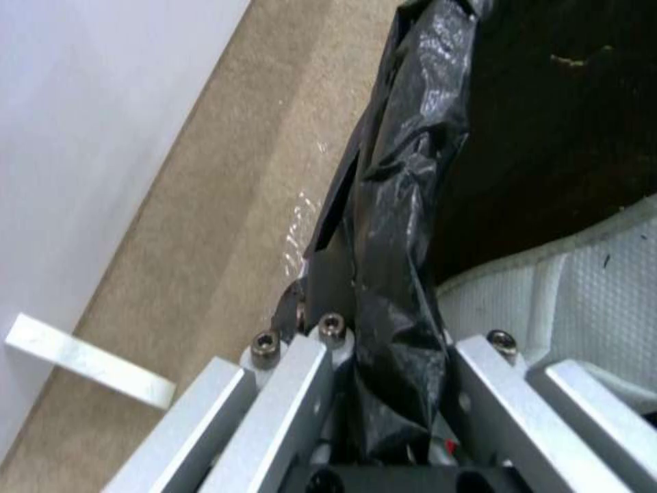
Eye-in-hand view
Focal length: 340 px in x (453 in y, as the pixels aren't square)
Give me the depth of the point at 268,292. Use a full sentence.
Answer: The range from the camera to the point at 268,292 is 47.3cm.
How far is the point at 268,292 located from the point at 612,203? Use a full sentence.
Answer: As the crow flies, the point at 268,292 to the point at 612,203 is 37.8cm.
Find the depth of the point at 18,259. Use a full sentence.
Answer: The distance between the lens and the point at 18,259 is 31.5cm.
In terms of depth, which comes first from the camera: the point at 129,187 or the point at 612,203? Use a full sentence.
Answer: Out of the point at 129,187 and the point at 612,203, closest to the camera is the point at 612,203.
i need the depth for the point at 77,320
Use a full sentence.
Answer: The camera is separated from the point at 77,320 by 40.9cm.
